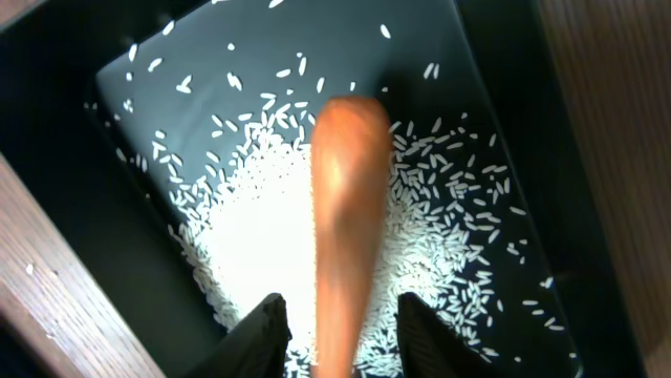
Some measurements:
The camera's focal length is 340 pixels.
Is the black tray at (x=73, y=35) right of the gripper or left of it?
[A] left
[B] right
A
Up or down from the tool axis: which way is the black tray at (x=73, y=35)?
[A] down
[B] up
B
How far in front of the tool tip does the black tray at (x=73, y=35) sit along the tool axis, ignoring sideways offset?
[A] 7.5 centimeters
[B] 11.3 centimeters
A
